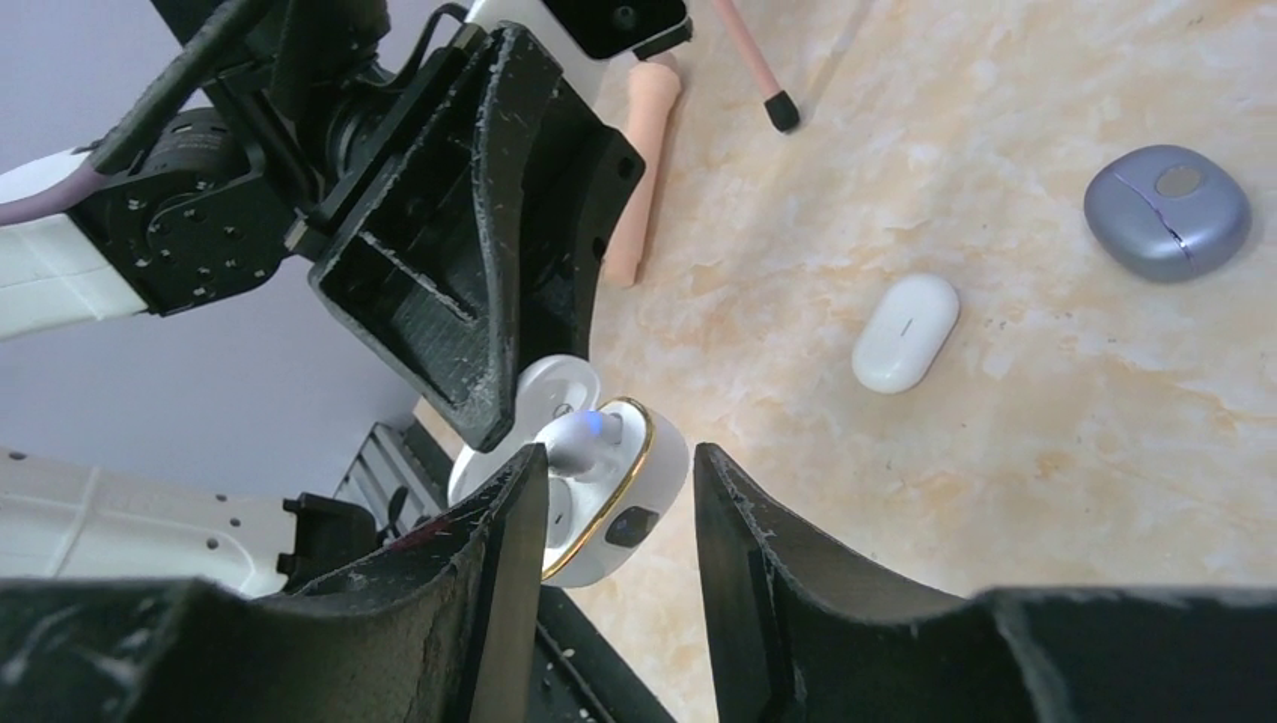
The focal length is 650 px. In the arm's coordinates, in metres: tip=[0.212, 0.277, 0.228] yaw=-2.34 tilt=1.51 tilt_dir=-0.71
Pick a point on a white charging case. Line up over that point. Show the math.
White charging case: pixel (609, 503)
Spot straight below the gripper: (953, 629)
Offset right in the picture ~ -0.013 m
Offset up in the picture ~ -0.005 m (measured in the arm's xy plane; from this camera angle, the point appears above the landing spot)
Picture right, in the arm's axes = (cos(yaw), sin(yaw)) = (cos(-2.34), sin(-2.34)) = (-0.696, -0.718)
Picture up, in the arm's axes = (-sin(yaw), cos(yaw)) = (0.718, -0.696)
Move = offset right * picture right + offset up * picture up = -0.013 * (-0.696, -0.718) + (-0.005) * (0.718, -0.696) = (0.005, 0.013) m
Goal = tip + move = (0.212, 0.277) + (0.005, 0.013) = (0.217, 0.290) m
Distance to move = sqrt(0.005**2 + 0.013**2) = 0.014 m
Lined up before moving (within 0.02 m)? 0.014 < 0.02, so yes
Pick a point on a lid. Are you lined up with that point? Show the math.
Lid: pixel (560, 383)
Spot straight below the gripper: (953, 629)
Offset right in the picture ~ -0.016 m
Offset up in the picture ~ 0.024 m
Picture right, in the arm's axes = (cos(yaw), sin(yaw)) = (cos(-2.34), sin(-2.34)) = (-0.696, -0.718)
Picture up, in the arm's axes = (-sin(yaw), cos(yaw)) = (0.718, -0.696)
Move = offset right * picture right + offset up * picture up = -0.016 * (-0.696, -0.718) + 0.024 * (0.718, -0.696) = (0.028, -0.005) m
Goal = tip + move = (0.212, 0.277) + (0.028, -0.005) = (0.240, 0.272) m
Distance to move = sqrt(0.028**2 + (-0.005)**2) = 0.028 m
Lined up (within 0.02 m)? 0.028 >= 0.02, so no
